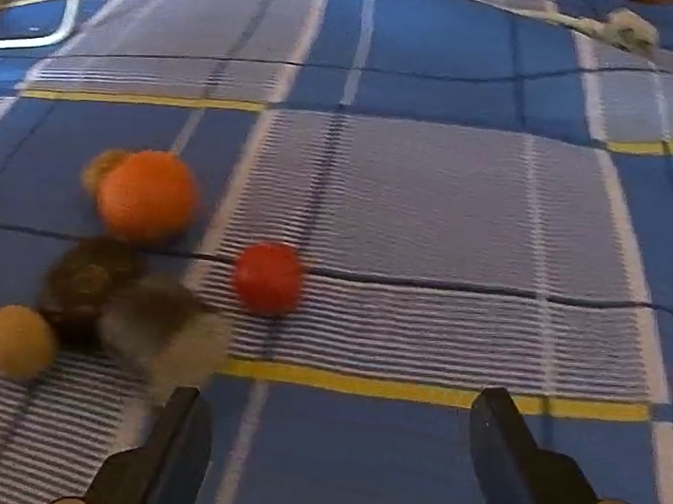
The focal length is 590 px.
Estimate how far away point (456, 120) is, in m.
0.290
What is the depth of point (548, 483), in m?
0.081
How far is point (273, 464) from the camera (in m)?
0.164
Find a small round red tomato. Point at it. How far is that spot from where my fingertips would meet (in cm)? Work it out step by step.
Where the fingertips would meet: at (344, 404), depth ≈ 12.9 cm
Small round red tomato: at (268, 277), depth ≈ 19.5 cm
Forward = object depth − fingertip depth = 19.5 − 12.9 = 6.6 cm
Right of the fingertips ≈ -2.5 cm
Down from the fingertips ≈ -2.5 cm
Straight-line distance = √(forward² + right² + down²) = √(6.6² + (-2.5)² + (-2.5)²) = 7.5 cm
